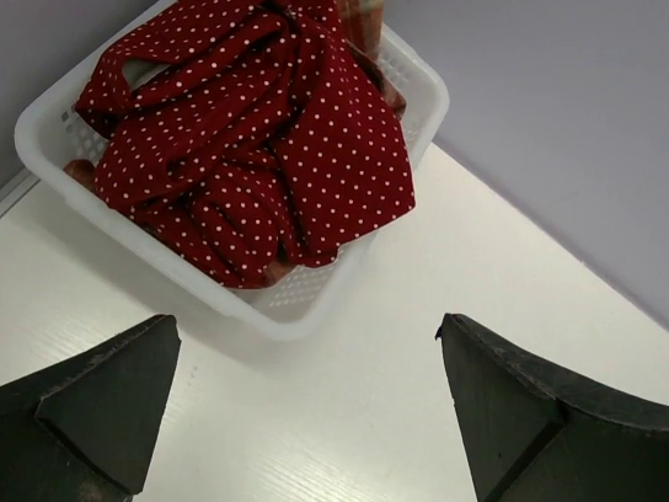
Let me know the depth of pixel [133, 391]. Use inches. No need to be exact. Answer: 4 in
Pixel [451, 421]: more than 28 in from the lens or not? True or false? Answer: False
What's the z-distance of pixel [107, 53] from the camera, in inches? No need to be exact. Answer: 13 in
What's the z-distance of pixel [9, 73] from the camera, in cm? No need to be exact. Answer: 36 cm
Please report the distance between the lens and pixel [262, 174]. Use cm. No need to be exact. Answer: 39 cm
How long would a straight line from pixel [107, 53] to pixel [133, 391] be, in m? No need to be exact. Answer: 0.30 m
